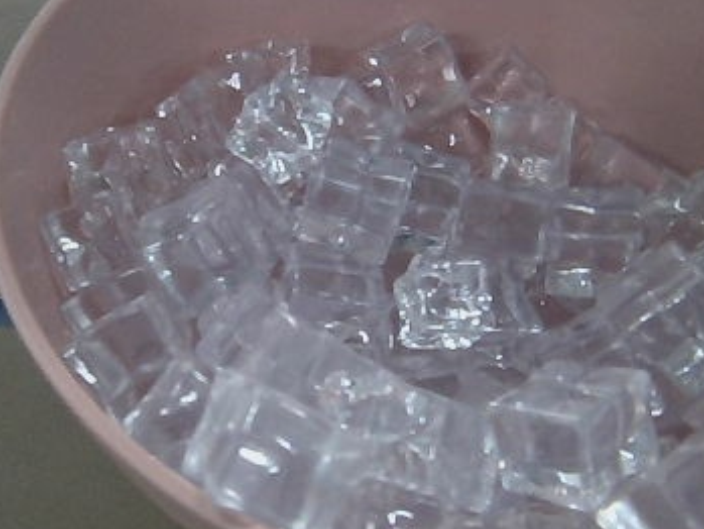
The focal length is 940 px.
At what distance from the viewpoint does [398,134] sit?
0.256m

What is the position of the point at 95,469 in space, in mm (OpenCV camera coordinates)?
(-70, 56, 248)

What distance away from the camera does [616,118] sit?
28.0 cm

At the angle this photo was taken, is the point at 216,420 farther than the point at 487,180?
No

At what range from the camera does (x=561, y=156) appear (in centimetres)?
25.5

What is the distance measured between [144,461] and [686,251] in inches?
6.03

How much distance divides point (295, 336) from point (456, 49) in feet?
0.398

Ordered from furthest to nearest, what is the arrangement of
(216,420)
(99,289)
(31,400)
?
1. (31,400)
2. (99,289)
3. (216,420)

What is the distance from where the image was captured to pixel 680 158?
27.4 centimetres

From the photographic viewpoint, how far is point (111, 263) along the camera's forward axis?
0.211 metres

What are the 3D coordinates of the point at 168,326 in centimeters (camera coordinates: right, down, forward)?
(-4.1, 1.4, 20.5)

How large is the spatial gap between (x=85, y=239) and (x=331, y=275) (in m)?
0.059

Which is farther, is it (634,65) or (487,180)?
(634,65)

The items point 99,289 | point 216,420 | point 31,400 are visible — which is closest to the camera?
point 216,420

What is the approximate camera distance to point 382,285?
23.1 centimetres

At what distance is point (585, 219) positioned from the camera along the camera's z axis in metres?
0.244

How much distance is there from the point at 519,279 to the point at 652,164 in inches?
2.40

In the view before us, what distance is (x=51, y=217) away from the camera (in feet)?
0.685

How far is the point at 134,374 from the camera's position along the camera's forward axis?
0.635 feet

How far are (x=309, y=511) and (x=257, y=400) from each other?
25 mm

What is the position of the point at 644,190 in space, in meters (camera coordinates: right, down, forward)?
(0.075, -0.019, 0.256)

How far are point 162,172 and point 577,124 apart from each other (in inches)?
4.64

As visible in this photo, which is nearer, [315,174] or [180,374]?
[180,374]
